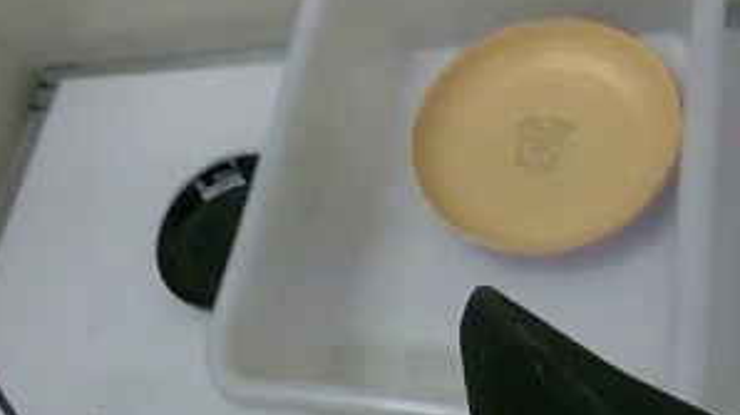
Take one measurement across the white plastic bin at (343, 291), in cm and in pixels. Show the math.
Actual size: about 30.8 cm
Edges: (265, 141), (714, 167)
Apparent size = sqrt((714 - 265)^2 + (167 - 141)^2) = 450 px
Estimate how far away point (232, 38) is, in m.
0.978
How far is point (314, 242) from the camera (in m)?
0.747
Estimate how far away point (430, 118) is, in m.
0.782
